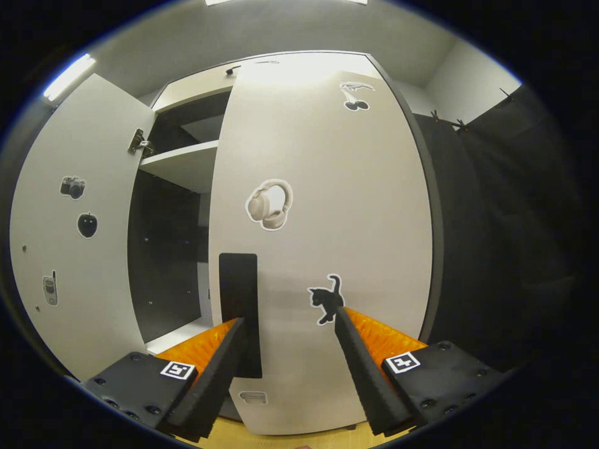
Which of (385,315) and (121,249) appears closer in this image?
(385,315)

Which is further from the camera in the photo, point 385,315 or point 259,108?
point 259,108

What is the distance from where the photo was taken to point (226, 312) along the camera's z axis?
161 millimetres

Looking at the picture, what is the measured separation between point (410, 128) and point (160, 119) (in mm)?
512

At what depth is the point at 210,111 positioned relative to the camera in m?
0.358

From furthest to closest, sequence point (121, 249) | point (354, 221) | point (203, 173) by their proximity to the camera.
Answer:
point (203, 173) → point (121, 249) → point (354, 221)

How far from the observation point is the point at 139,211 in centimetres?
31.3

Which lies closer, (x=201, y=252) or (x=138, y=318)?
(x=138, y=318)

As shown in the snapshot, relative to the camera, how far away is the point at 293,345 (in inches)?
7.15

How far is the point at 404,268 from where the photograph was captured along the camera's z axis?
0.196 m

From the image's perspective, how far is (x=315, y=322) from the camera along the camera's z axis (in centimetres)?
18.7

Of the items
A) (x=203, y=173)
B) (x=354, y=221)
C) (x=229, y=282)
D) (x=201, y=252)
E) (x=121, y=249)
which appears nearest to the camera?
(x=229, y=282)

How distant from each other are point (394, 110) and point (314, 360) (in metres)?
0.402

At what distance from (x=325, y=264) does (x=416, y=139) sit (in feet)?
0.766

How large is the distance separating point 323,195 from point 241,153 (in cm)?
11.3

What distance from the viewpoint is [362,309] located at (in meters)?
0.190

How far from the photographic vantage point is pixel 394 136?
8.83 inches

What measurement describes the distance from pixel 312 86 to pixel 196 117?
30.5 cm

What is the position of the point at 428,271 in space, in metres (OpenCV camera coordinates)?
(0.155, 0.061, 0.195)

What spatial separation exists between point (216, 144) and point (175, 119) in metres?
0.224

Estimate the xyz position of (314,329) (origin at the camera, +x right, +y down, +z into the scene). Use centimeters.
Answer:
(1.8, 12.7, 18.5)

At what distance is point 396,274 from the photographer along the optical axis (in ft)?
0.642

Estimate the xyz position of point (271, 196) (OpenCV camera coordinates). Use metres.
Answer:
(-0.030, -0.035, 0.210)
